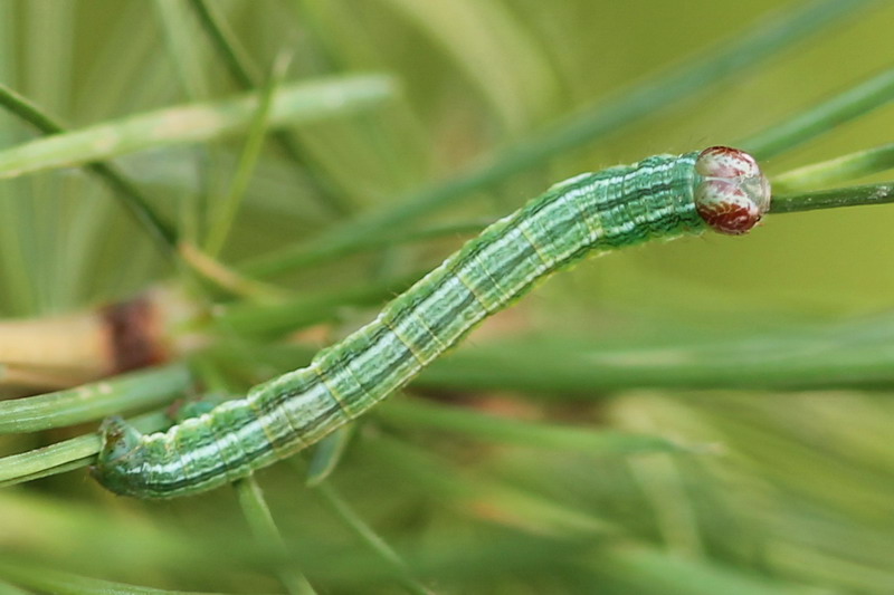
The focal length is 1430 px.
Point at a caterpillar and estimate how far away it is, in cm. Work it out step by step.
Pixel: (438, 319)
Endpoints: (108, 487), (751, 157)
Apparent span = √((751 - 108)² + (487 - 157)²) = 723 px
Physical span ≈ 2.3 cm
Depth = focal length × physical span / apparent span = 1430 × 2.3 / 723 = 4.5 cm
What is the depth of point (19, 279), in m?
0.05
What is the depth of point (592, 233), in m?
0.05
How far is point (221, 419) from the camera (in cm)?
4.5
